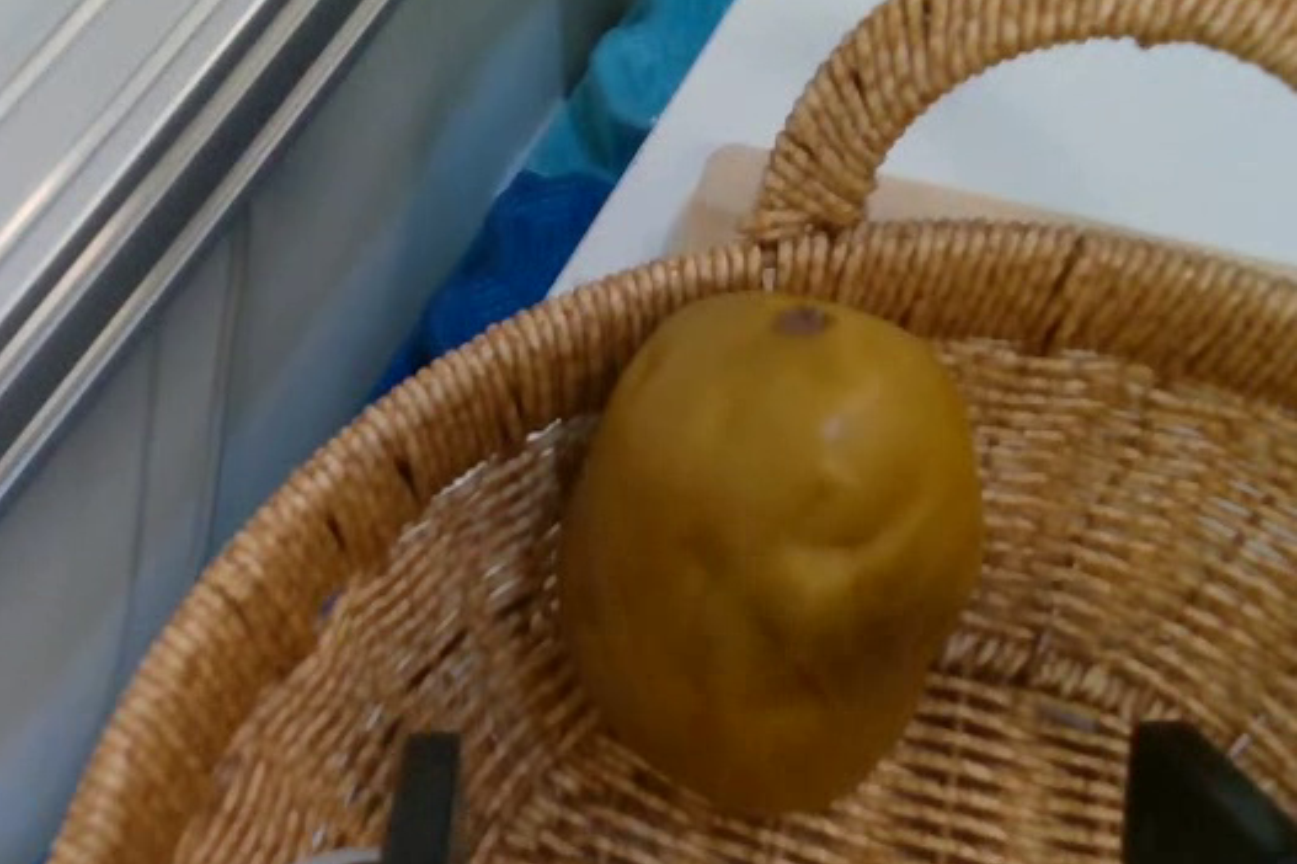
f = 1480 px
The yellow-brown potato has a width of 2.4 inches.
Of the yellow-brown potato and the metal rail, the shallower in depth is the yellow-brown potato.
